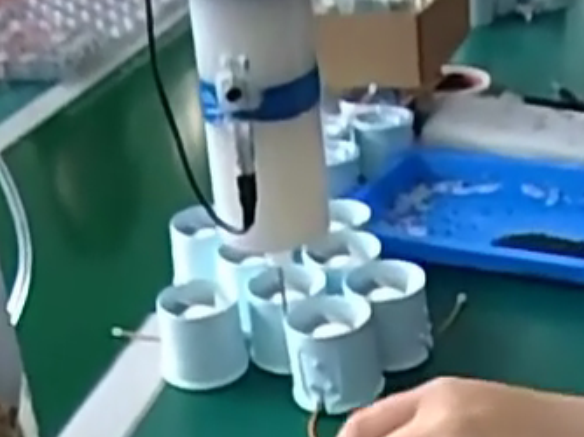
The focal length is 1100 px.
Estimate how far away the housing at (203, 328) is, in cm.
69.6
